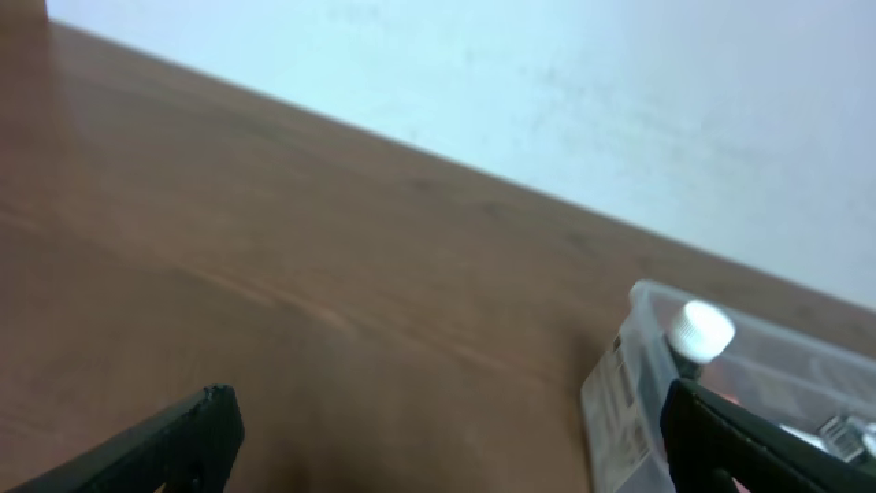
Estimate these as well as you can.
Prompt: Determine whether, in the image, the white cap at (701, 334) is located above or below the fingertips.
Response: In the image, the white cap at (701, 334) is above the fingertips.

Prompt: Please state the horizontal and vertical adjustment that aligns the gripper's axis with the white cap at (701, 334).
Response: It's 143mm to the right and 77mm down.

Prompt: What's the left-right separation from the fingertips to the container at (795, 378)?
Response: 263mm to the right, more or less.

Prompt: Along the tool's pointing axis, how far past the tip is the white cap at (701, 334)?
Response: It's 126mm.

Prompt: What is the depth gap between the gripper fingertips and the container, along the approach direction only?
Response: 180mm forward.

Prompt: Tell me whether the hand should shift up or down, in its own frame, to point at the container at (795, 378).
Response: It's down in the gripper's frame.

